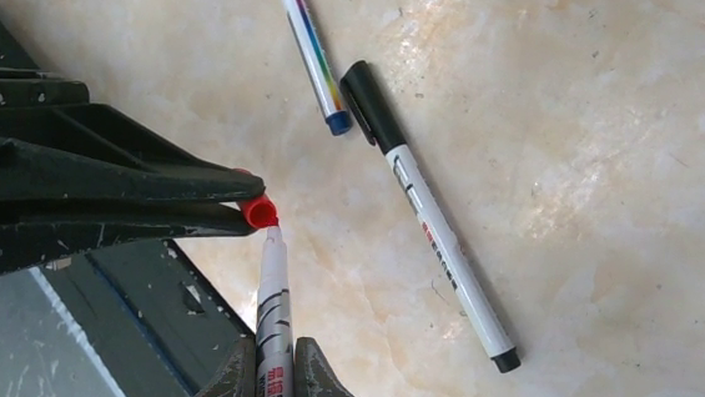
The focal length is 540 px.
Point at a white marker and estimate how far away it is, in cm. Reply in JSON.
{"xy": [371, 110], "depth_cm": 22.7}
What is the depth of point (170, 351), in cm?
34.2
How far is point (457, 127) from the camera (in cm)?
21.6
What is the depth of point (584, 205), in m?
0.192
